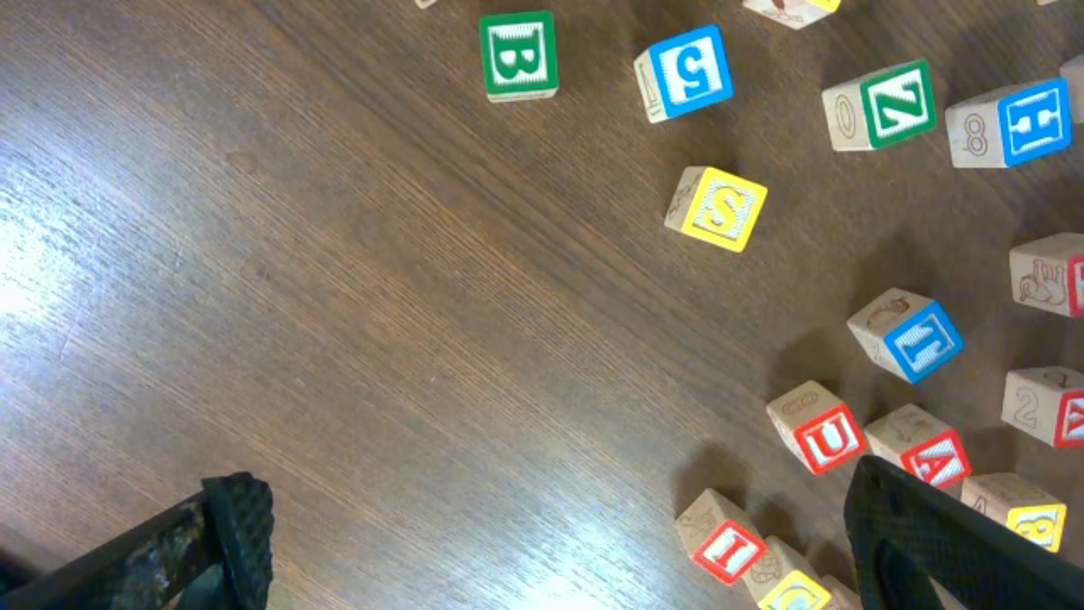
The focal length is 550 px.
object width the block at column 810, row 415 - 0.034 metres
larger camera distance the green-topped cube at column 520, row 33 or the block at column 810, row 415 - the block
range the green-topped cube at column 520, row 33 to the red-lettered cube at column 724, row 544 - 0.263 metres
